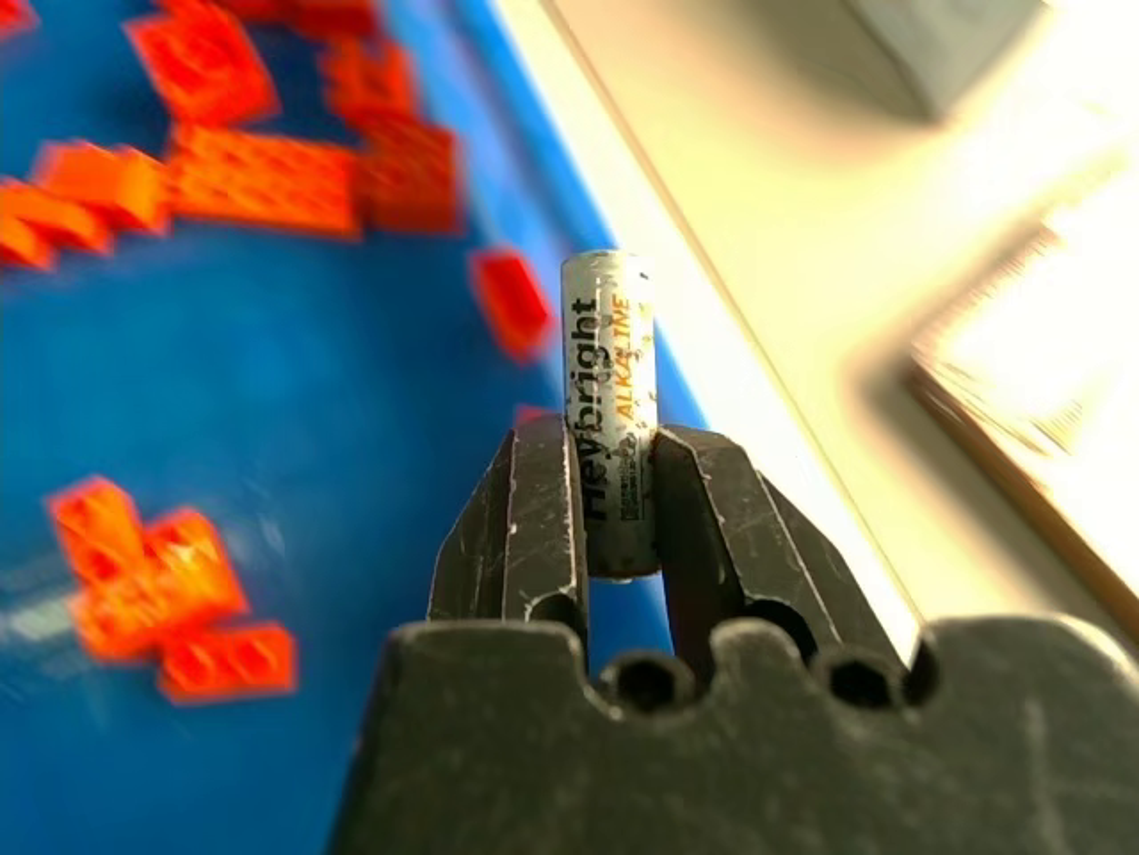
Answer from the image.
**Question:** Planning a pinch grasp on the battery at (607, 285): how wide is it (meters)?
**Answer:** For the battery at (607, 285), the width is 0.014 m.

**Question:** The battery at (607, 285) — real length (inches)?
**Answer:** At full length, the battery at (607, 285) measures close to 2.0 in.

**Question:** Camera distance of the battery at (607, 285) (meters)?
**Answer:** The distance from the camera to the battery at (607, 285) is 0.110 m.

